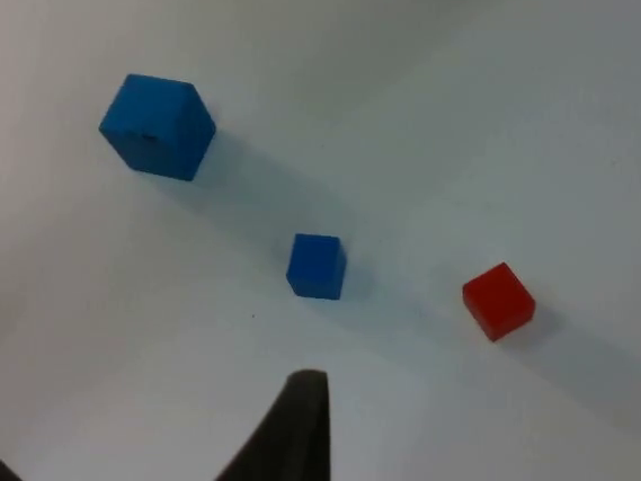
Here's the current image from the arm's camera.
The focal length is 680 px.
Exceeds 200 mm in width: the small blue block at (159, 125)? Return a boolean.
false
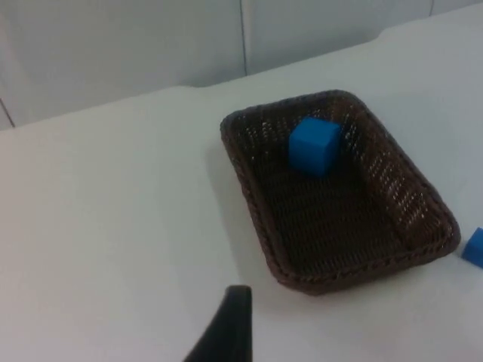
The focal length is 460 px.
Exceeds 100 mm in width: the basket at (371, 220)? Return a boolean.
true
